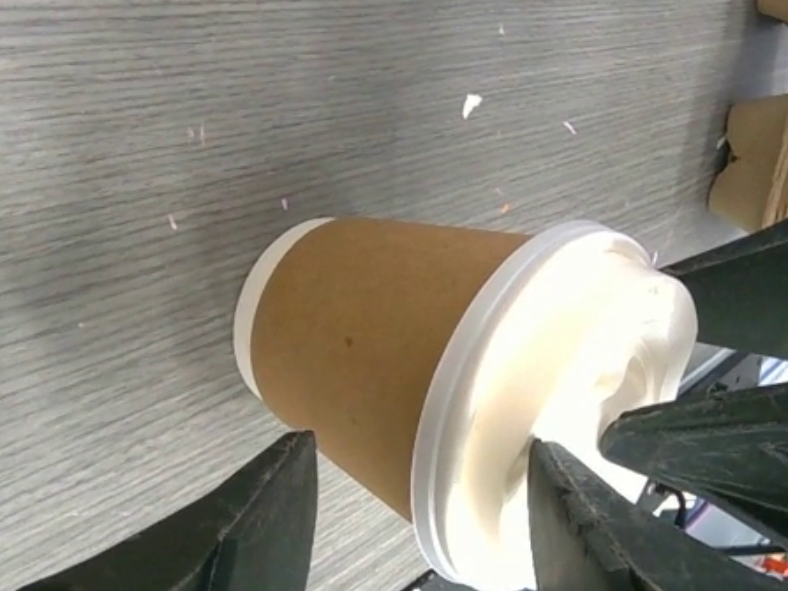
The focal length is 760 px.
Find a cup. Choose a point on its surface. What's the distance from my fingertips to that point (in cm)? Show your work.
Where the fingertips would meet: at (419, 450), depth ~ 14.9 cm
Cup: at (439, 341), depth ~ 15.3 cm
Forward = object depth - fingertip depth = 15.3 - 14.9 = 0.4 cm
Right of the fingertips ~ 0.4 cm
Down from the fingertips ~ -2.1 cm
Total distance = sqrt(forward**2 + right**2 + down**2) = sqrt(0.4**2 + 0.4**2 + (-2.1)**2) = 2.2 cm
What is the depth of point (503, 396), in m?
0.146
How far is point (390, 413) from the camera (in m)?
0.159
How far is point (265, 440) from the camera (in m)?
0.234
